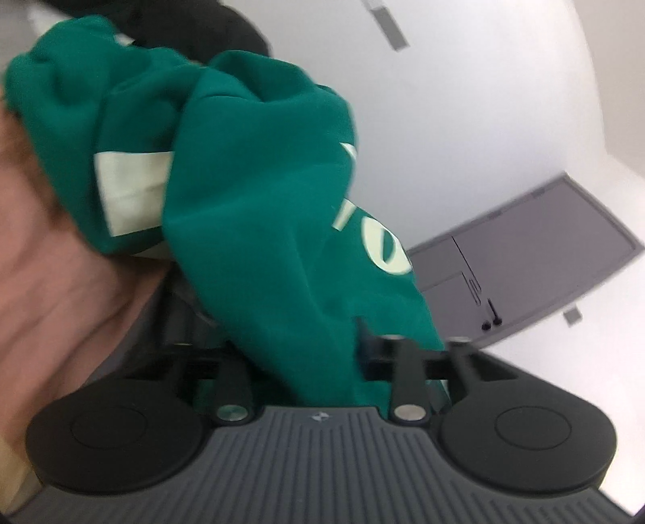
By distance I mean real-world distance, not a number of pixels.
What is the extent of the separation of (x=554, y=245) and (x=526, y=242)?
18.9cm

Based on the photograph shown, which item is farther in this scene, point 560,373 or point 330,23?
point 330,23

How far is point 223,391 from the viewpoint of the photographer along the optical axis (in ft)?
0.221

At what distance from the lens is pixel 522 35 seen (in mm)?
1143

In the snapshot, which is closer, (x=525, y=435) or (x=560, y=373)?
(x=525, y=435)

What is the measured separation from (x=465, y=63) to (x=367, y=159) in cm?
84.5

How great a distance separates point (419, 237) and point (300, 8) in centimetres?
164.2

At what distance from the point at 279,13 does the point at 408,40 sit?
2.260 ft

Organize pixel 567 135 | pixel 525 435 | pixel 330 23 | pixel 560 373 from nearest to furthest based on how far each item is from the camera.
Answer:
pixel 525 435 < pixel 560 373 < pixel 330 23 < pixel 567 135

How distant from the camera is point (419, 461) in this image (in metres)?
0.045

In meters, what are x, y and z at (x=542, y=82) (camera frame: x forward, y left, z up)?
(1.310, -1.399, 1.103)

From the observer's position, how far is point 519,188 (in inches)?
70.42

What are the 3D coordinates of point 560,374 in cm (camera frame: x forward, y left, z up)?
(101.1, -111.1, -56.0)

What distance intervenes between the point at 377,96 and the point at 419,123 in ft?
0.969

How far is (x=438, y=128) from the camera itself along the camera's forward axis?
5.193ft

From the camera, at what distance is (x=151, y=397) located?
0.195ft

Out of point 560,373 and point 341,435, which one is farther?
point 560,373

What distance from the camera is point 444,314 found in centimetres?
161.3

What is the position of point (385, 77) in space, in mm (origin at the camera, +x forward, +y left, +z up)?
(1417, -337, 958)

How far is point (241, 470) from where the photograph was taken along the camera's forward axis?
0.043 metres

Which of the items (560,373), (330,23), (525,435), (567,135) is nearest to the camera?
(525,435)

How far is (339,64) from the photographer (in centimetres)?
137.6

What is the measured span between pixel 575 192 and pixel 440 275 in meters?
1.201
